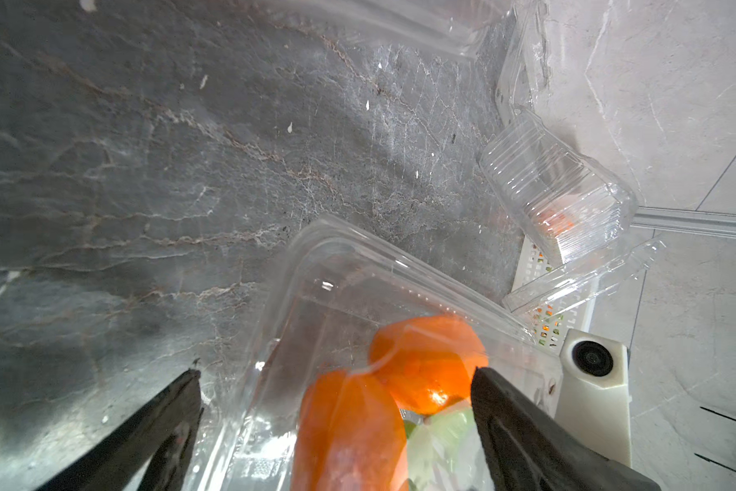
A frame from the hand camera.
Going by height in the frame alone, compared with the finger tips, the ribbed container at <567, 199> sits higher.
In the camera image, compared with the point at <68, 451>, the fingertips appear higher.
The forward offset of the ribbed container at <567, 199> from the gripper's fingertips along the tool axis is 149 mm.
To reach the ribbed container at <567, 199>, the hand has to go right.
